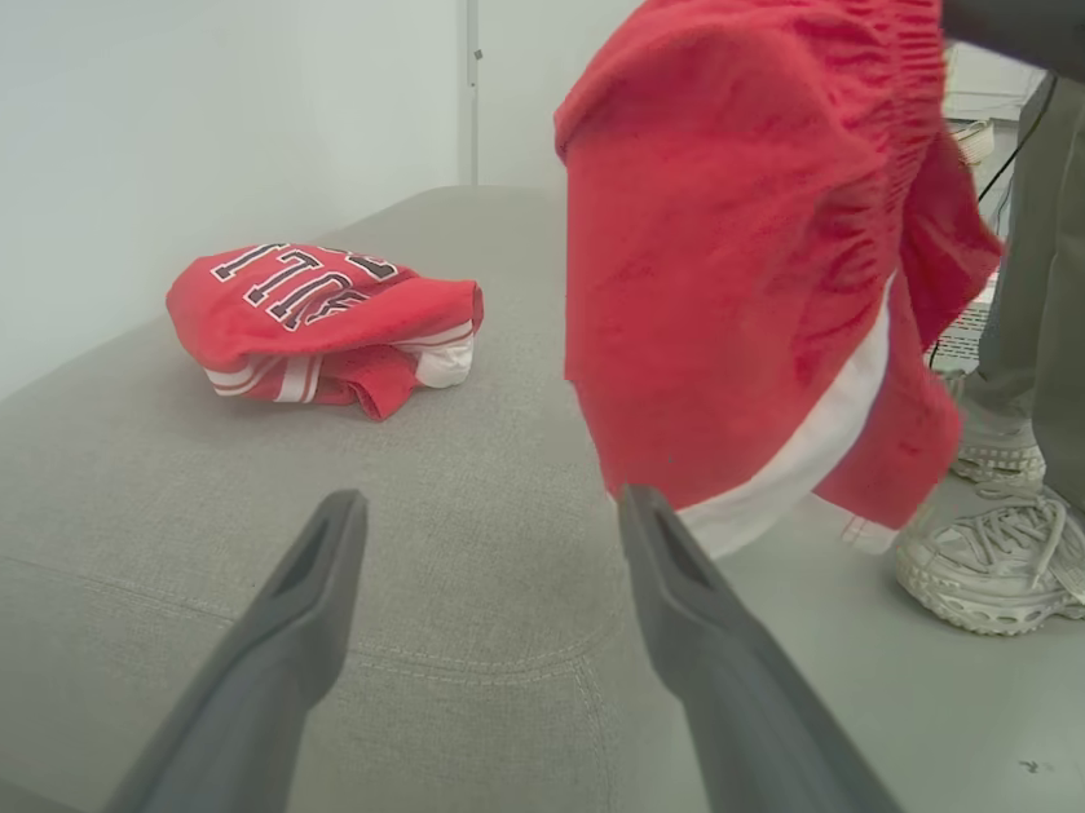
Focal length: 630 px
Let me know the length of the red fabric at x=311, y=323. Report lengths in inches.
Around 7.5 in long.
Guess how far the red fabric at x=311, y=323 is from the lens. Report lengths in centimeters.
I'd say 40.7 cm.
